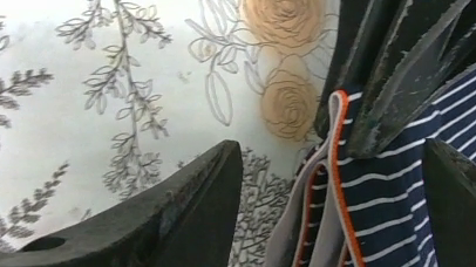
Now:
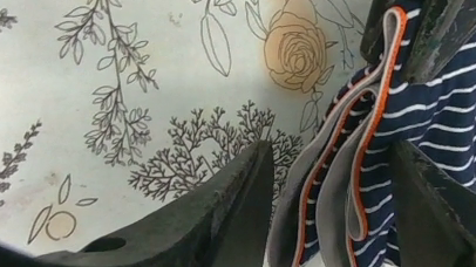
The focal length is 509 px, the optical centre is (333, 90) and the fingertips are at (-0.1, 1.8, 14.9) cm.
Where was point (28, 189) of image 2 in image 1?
[55, 221]
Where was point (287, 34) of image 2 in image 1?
[282, 89]
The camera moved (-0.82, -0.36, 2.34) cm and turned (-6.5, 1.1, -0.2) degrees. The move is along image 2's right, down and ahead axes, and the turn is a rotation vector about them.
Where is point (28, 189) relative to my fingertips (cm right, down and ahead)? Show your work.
Match in image 1: (55, 221)
Lens distortion: small
Without the rotation = (55, 221) rotated by (6.5, -1.1, 0.2) degrees = (48, 161)
Shift in y = 161 − 189 = -28 px
Pixels from centre = 161 − 90 = 71 px
Depth = (focal length × move down − pixels from centre × move ahead) / shift = (509 × (-0.36) − 71 × 2.34) / (-28) = (-183.24 − 166.14) / (-28) = -349.38 / (-28) = 12.5 cm
Right of the camera = (x − centre x) × depth / focal length = (28 − 333) × 12.5 / 509 = -7.5 cm
Down from the camera = (y − centre y) × depth / focal length = (189 − 90) × 12.5 / 509 = 2.4 cm
Offset = (right, down, depth) − fingertips = (-7.5, 2.4, 12.5) − (-0.1, 1.8, 14.9) = (-7.4, 0.6, -2.4) cm
Between the fingers? no
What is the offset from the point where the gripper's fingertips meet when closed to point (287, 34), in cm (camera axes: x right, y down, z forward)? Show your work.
Match in image 1: (282, 89)
Lens distortion: small
Without the rotation = (282, 89) rotated by (6.5, -1.1, 0.2) degrees = (272, 31)
Shift in x = 272 − 287 = -15 px
Pixels from centre = 272 − 333 = -61 px
Depth = (focal length × move right − pixels from centre × move ahead) / shift = (509 × (-0.82) − (-61) × 2.34) / (-15) = (-417.38 − (-142.74)) / (-15) = -274.64 / (-15) = 18.3 cm
Right of the camera = (x − centre x) × depth / focal length = (287 − 333) × 18.3 / 509 = -1.7 cm
Down from the camera = (y − centre y) × depth / focal length = (34 − 90) × 18.3 / 509 = -2.0 cm
Offset = (right, down, depth) − fingertips = (-1.7, -2.0, 18.3) − (-0.1, 1.8, 14.9) = (-1.6, -3.8, 3.4) cm
Between the fingers? no
